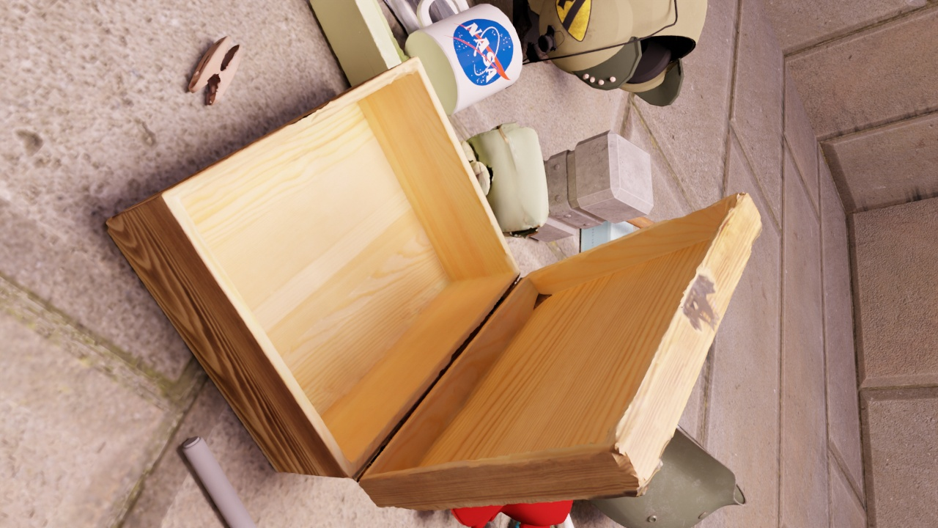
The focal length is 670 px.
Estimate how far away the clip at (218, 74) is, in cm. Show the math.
Edges: (239, 45), (205, 103)
True span: about 5.3 cm
Span in pixels = sqrt((239 - 205)^2 + (103 - 45)^2) = 67 px
Distance from the camera = focal length * true span / span in pixels = 670 * 5.3 / 67 = 53.0 cm
